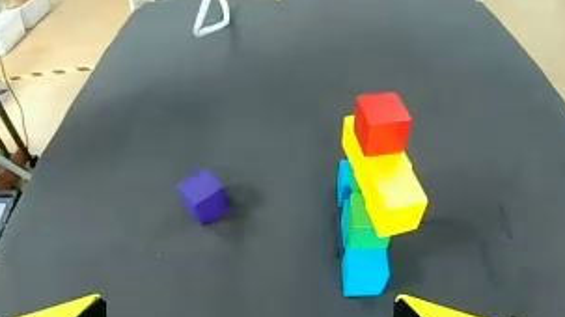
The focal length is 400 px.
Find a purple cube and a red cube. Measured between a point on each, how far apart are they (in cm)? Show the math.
Purple cube: pixel (204, 194), depth ≈ 32.9 cm
Red cube: pixel (383, 116), depth ≈ 24.7 cm
Difference in the image plane ≈ 13.9 cm
Depth difference = 32.9 - 24.7 = 8.2 cm
Total distance = √(difference in the image plane² + depth difference²) = √(13.9² + 8.2²) = 16.1 cm
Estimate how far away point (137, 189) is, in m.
0.379
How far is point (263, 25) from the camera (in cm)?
59.7
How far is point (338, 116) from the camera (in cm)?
43.0
